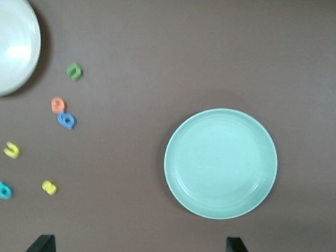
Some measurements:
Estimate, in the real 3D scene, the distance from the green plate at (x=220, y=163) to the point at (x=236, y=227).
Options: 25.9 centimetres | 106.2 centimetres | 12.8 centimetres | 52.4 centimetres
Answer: 12.8 centimetres
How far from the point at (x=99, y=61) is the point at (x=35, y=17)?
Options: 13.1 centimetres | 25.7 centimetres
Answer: 13.1 centimetres
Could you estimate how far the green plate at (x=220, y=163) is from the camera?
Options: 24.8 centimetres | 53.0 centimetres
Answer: 53.0 centimetres
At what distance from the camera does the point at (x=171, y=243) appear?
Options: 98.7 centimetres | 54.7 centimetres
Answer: 54.7 centimetres
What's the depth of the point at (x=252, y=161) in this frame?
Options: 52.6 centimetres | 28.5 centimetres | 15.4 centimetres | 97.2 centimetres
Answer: 52.6 centimetres
